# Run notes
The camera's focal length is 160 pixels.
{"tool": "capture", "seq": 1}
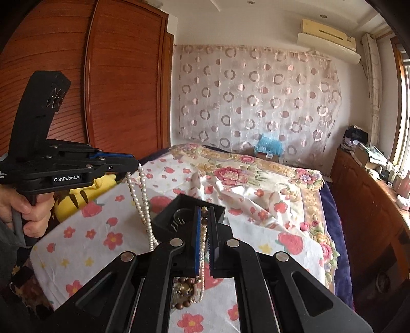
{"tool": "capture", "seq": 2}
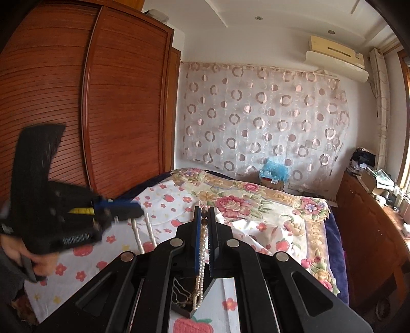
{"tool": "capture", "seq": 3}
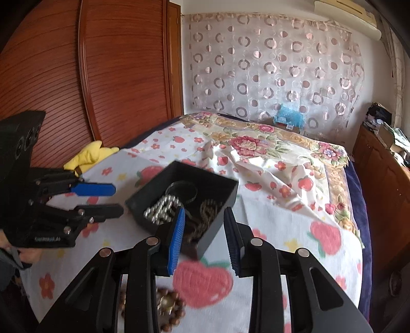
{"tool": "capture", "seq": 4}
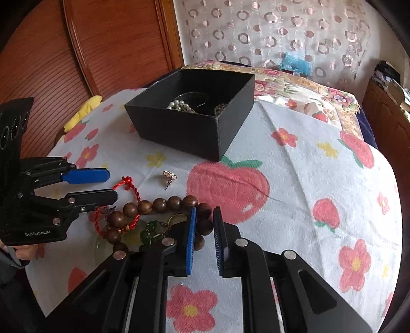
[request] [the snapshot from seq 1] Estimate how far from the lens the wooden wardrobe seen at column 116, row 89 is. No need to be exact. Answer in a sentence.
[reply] Seen from the camera, the wooden wardrobe seen at column 116, row 89 lies at a depth of 82 centimeters.
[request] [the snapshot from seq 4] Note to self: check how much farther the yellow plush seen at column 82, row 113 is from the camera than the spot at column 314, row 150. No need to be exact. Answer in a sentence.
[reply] The depth of the yellow plush seen at column 82, row 113 exceeds that of the spot at column 314, row 150 by 29 centimeters.
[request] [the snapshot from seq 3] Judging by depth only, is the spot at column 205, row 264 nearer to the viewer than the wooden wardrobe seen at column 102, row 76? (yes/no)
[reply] Yes
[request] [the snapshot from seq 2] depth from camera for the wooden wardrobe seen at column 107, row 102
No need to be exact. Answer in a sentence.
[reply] The depth at the wooden wardrobe seen at column 107, row 102 is 76 centimeters.
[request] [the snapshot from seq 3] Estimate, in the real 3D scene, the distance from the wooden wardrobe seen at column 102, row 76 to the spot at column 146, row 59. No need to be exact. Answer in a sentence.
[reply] Taking depth into account, the wooden wardrobe seen at column 102, row 76 and the spot at column 146, row 59 are 38 centimeters apart.
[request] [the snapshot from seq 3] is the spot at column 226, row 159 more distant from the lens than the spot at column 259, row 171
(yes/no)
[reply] Yes
